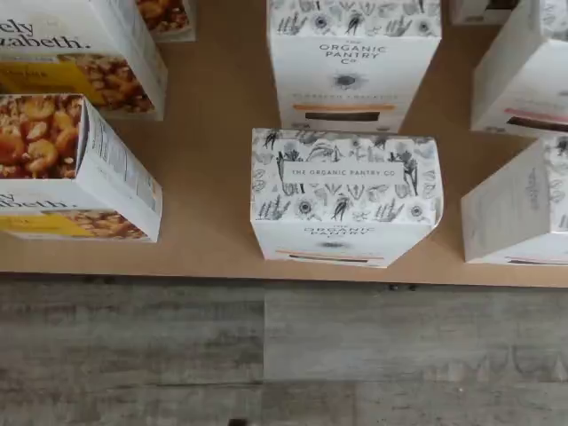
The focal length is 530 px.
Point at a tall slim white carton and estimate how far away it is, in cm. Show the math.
Pixel: (345, 196)
Endpoints: (250, 193), (443, 204)
Apparent span = sqrt((443 - 250)**2 + (204 - 193)**2) = 193 px
Real span ~ 12.4 cm
Depth = focal length * real span / apparent span = 530 * 12.4 / 193 = 34.1 cm
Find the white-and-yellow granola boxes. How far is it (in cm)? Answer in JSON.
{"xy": [76, 169], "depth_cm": 33.2}
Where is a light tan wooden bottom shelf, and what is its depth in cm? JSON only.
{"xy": [213, 177], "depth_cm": 53.8}
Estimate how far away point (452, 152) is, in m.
0.541
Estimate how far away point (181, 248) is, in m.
0.524
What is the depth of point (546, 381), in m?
0.560
